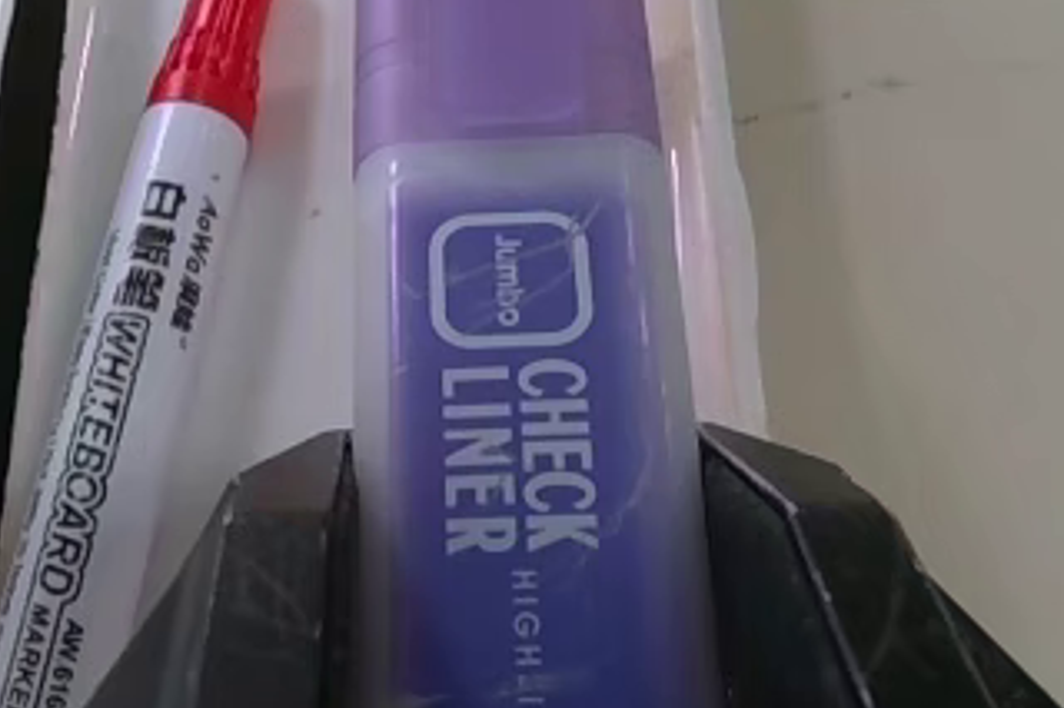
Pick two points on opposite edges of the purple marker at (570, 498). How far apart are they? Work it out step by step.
Actual size ≈ 2.2 cm
Edges: (364, 498), (696, 498)
Size in the image = 696 - 364 = 332 px
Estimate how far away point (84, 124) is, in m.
0.172
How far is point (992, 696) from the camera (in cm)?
6.6
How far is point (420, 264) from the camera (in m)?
0.093
